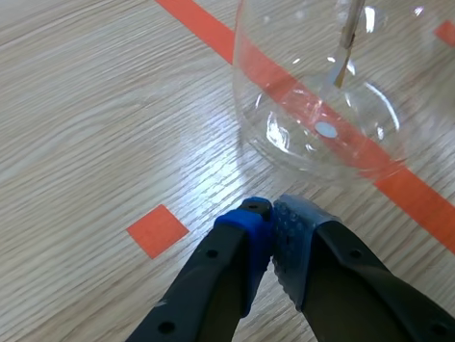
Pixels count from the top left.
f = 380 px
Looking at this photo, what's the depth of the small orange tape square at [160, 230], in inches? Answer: ~6.5 inches
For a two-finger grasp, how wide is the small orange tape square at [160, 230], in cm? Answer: ~1.9 centimeters
